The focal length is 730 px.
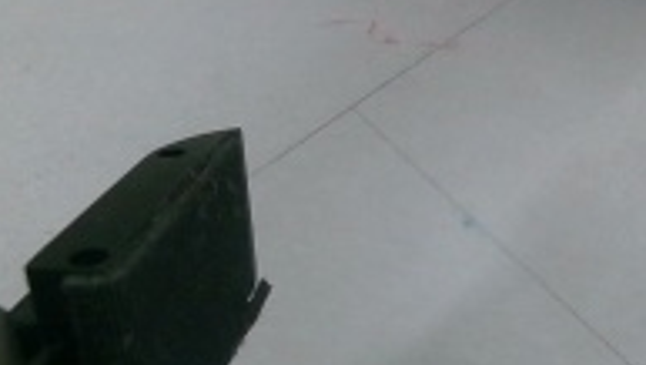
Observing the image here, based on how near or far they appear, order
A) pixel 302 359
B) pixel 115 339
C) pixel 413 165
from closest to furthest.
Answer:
pixel 115 339 < pixel 302 359 < pixel 413 165

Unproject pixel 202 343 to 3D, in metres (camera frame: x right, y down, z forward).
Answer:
(-0.015, 0.021, 0.095)

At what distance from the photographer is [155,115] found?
186 mm

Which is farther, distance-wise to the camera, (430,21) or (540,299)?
(430,21)

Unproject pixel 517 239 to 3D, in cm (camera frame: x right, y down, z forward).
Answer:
(4.3, 1.2, 15.6)

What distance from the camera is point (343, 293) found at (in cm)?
15.4

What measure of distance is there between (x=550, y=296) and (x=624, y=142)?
4.6 centimetres

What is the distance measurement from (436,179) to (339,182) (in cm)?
2.2

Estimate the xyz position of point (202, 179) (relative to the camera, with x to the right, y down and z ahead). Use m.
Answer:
(-0.015, 0.000, 0.097)

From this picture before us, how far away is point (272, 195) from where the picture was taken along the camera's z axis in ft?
0.557

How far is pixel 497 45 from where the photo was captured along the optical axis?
0.188 meters

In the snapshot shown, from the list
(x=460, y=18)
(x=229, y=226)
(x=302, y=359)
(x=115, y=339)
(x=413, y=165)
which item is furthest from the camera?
(x=460, y=18)

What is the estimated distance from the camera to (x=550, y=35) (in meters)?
0.188

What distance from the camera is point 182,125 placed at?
184 millimetres

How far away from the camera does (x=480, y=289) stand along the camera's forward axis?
0.151 meters

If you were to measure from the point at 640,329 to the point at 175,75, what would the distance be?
0.416 ft

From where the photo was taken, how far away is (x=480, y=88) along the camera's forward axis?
0.593 ft

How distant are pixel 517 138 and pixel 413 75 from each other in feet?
0.104

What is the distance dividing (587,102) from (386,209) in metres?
0.058

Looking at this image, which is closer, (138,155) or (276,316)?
(276,316)

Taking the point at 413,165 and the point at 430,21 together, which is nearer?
the point at 413,165

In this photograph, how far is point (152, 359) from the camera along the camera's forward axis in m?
0.082

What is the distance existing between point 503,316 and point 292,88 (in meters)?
0.078
